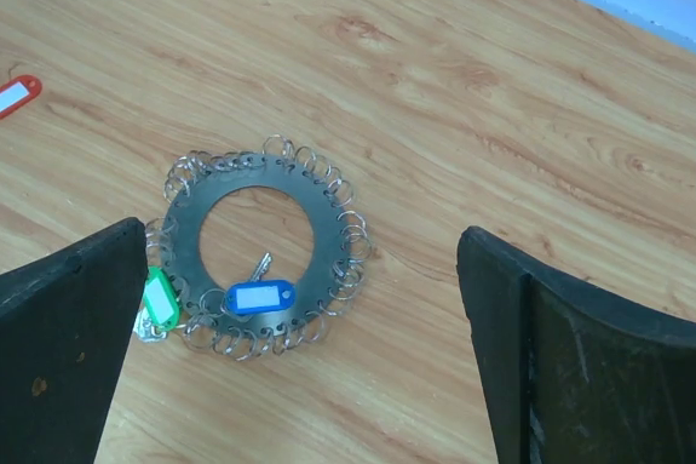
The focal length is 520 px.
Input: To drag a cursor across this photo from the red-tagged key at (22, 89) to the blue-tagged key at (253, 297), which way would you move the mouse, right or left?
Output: right
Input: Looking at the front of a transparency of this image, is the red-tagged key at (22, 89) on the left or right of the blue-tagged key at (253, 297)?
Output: left
